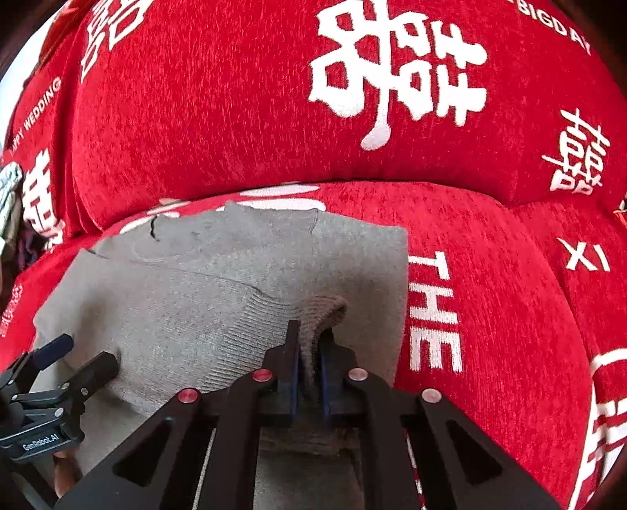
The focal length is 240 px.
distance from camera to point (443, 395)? Depth: 0.064 m.
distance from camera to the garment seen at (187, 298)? Depth: 0.168 m.
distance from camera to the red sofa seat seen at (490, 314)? Depth: 0.130 m.
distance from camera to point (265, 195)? Depth: 0.283 m.
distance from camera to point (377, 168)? Depth: 0.248 m.
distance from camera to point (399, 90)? Depth: 0.170 m.
